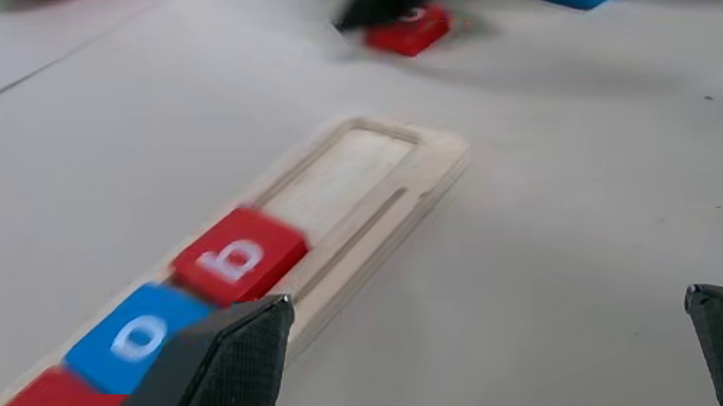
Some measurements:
the loose red block near (408,29) len: 3.7cm
range to the loose red block near (408,29): 24.9cm
